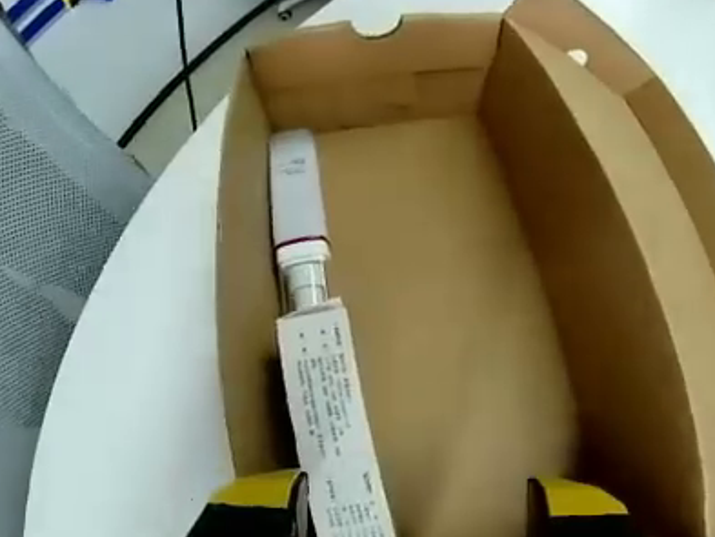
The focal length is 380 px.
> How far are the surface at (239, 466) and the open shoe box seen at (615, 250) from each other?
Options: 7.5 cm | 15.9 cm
15.9 cm
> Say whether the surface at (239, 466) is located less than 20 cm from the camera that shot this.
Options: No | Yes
Yes
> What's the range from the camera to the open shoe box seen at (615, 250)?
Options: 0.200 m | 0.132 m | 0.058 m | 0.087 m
0.132 m
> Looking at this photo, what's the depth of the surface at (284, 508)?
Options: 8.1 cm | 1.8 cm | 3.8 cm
8.1 cm
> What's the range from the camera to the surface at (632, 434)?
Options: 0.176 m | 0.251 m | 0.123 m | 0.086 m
0.123 m
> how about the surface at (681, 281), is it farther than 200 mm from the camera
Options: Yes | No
No
